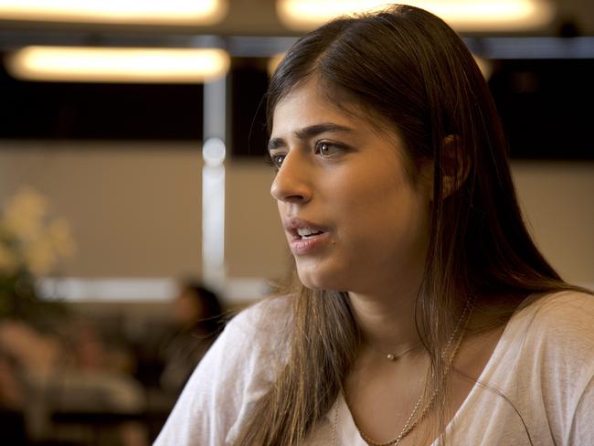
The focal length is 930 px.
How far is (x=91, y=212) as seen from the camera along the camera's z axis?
30.4ft

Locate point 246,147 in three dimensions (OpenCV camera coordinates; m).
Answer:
(-0.48, -0.72, 8.85)

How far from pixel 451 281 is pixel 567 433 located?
10.5 inches

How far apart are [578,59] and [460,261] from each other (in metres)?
7.25

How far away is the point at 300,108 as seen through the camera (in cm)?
131

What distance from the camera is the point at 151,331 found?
854cm

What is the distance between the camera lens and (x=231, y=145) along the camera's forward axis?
29.9 feet

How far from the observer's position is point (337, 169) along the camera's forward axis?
1259 mm

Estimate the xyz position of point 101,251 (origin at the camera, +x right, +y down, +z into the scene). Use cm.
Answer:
(-194, 29, 924)

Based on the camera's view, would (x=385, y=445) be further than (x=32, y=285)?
No

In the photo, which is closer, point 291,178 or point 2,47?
point 291,178

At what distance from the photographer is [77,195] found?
9242mm

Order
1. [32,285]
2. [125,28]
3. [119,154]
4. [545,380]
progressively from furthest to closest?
1. [119,154]
2. [125,28]
3. [32,285]
4. [545,380]

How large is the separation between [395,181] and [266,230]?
8.06 m

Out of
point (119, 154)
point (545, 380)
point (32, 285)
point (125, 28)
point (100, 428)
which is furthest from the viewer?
point (119, 154)

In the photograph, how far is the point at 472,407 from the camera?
4.13ft

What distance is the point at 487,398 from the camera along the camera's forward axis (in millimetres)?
1256

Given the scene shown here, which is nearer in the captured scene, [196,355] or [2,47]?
[196,355]

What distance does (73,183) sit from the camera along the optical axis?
362 inches

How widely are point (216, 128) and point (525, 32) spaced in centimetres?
330

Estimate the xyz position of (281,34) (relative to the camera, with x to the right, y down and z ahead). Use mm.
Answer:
(-127, -1584, 7809)

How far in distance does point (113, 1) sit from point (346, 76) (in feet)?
14.1

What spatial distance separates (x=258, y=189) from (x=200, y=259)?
0.91 metres
